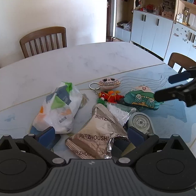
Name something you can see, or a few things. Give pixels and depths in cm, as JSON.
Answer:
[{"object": "white gear wheel", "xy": [140, 122], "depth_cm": 20.6}]

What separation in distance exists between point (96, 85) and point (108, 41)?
2.75 m

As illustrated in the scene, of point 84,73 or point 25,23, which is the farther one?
point 25,23

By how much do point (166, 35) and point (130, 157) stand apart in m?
2.21

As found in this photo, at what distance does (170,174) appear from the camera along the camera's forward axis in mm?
38

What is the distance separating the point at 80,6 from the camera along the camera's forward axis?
868 mm

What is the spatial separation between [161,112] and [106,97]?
0.463 ft

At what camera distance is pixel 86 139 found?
0.525 feet

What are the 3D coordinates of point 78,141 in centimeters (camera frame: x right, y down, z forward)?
(-3.1, 6.8, 16.8)

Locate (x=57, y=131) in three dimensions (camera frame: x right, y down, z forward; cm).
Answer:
(-7.1, 5.8, 18.3)

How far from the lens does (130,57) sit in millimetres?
434

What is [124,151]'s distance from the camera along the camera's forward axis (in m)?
0.16

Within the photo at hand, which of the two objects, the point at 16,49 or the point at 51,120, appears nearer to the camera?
the point at 51,120

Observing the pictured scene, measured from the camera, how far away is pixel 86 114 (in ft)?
0.77

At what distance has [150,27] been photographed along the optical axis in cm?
170.2

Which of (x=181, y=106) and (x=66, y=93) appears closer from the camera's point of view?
(x=66, y=93)

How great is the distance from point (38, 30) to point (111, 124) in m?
1.06

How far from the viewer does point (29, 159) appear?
5.1 centimetres
